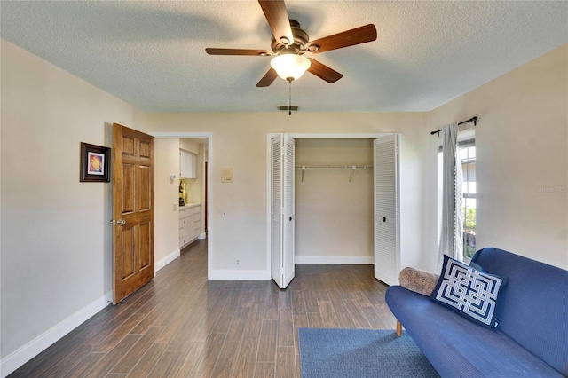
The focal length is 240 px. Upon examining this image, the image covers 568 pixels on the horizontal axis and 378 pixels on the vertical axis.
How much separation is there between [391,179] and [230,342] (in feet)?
9.17

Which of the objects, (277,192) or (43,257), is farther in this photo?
(277,192)

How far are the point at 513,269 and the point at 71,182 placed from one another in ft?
13.0

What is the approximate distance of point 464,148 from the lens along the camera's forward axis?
2.95 m

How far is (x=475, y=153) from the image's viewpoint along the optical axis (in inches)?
106

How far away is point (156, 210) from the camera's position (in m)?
4.00

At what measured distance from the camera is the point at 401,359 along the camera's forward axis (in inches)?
78.0

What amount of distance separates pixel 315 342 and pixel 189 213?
4.26m

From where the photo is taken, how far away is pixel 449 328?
1641 millimetres

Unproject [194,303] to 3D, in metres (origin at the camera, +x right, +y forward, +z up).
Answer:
(-1.09, 2.93, -1.40)

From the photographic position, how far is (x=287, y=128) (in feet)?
12.0

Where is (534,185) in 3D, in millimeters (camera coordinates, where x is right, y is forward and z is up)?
(2169, 2072, 27)

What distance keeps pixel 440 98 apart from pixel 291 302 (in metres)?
3.19

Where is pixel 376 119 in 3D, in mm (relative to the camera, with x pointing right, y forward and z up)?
(1418, 3662, 1065)

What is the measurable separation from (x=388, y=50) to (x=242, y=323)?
2912mm

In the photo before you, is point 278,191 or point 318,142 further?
point 318,142

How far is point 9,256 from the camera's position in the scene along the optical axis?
6.19 feet

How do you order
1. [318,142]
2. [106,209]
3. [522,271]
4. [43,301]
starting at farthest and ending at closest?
[318,142], [106,209], [43,301], [522,271]

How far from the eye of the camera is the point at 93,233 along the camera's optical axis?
270cm

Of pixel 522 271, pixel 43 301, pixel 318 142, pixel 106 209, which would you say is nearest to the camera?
pixel 522 271

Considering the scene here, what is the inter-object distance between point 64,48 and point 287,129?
2.53 m

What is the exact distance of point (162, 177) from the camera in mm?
4180
